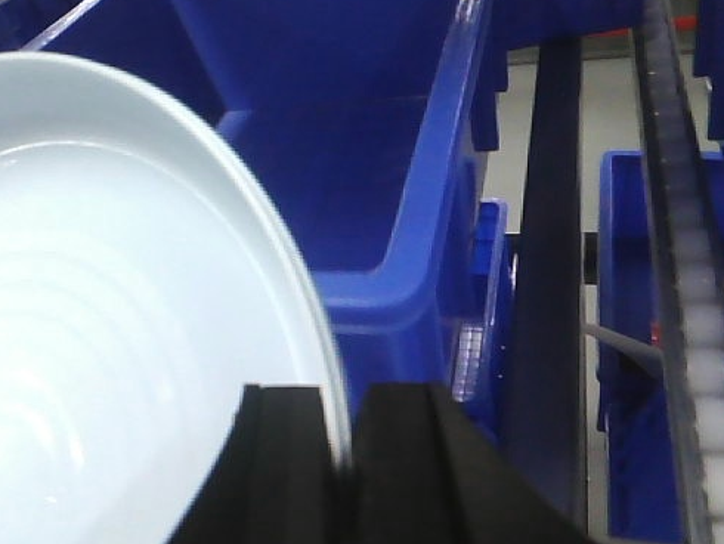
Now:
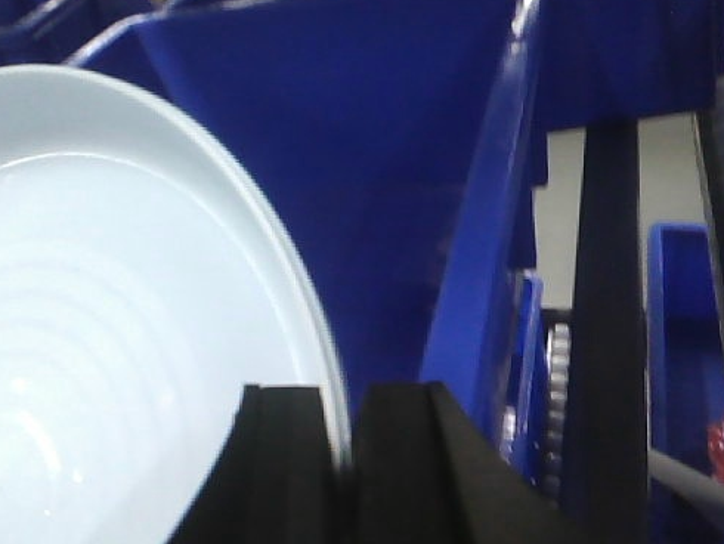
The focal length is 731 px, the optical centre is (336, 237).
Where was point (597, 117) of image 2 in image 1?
[547, 34]
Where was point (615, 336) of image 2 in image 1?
[558, 190]
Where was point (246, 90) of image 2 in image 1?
[249, 18]
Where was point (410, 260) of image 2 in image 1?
[394, 155]
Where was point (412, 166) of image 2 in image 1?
[394, 81]
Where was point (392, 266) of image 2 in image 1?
[379, 160]
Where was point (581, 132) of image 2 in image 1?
[535, 49]
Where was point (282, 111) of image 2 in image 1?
[282, 36]
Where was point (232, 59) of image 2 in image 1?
out of view
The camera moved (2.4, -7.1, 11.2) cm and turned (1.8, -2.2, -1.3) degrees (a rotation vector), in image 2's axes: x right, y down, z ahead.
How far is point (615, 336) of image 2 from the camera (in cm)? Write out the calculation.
Same point in image 1: (558, 190)
Lens distortion: small
Without the rotation = (558, 190) rotated by (-1.8, 2.2, 1.3) degrees = (589, 218)
Disparity in y = 218 − 336 = -118 px
Pixels from centre = 218 − 237 = -19 px
Depth = (focal length × move down − pixels from centre × move ahead) ÷ disparity = (731 × (-7.1) − (-19) × 11.2) ÷ (-118) = (-5190.1 − (-212.8)) ÷ (-118) = -4977.3 ÷ (-118) = 42.2 cm
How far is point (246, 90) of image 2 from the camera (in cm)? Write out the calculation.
Same point in image 1: (249, 18)
Lens distortion: small
Without the rotation = (249, 18) rotated by (-1.8, 2.2, 1.3) degrees = (283, 42)
Disparity in y = 42 − 90 = -48 px
Pixels from centre = 42 − 237 = -195 px
Depth = (focal length × move down − pixels from centre × move ahead) ÷ disparity = (731 × (-7.1) − (-195) × 11.2) ÷ (-48) = (-5190.1 − (-2184)) ÷ (-48) = -3006.1 ÷ (-48) = 62.6 cm
